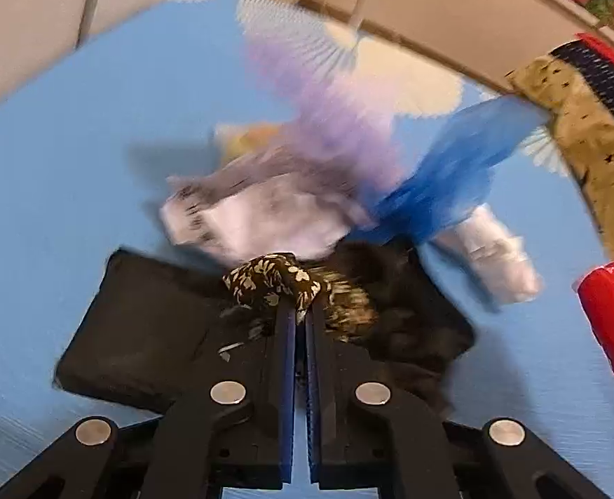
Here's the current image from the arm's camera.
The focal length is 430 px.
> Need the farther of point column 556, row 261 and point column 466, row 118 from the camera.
point column 556, row 261
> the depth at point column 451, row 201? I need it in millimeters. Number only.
206
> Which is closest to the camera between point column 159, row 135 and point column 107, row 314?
point column 107, row 314
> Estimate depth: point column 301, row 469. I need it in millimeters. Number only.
149
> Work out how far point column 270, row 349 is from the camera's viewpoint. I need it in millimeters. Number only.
99
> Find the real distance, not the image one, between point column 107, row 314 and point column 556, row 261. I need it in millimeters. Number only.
301
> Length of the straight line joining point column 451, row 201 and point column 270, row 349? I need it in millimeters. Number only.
141
